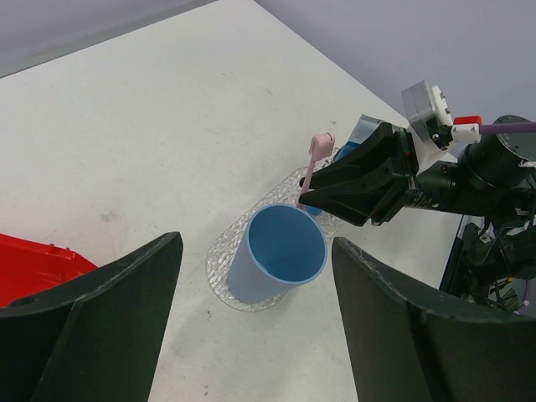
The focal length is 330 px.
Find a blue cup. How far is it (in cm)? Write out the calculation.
Pixel: (281, 253)
Opposite edges: (262, 300), (301, 209)
Size in the image = sqrt((301 - 262)^2 + (300 - 209)^2) = 99 px
Actual size: about 11.1 cm
Depth = focal length * actual size / size in the image = 330 * 11.1 / 99 = 37.0 cm
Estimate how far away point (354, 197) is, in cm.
35.8
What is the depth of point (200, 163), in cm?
49.7
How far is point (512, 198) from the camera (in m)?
0.34
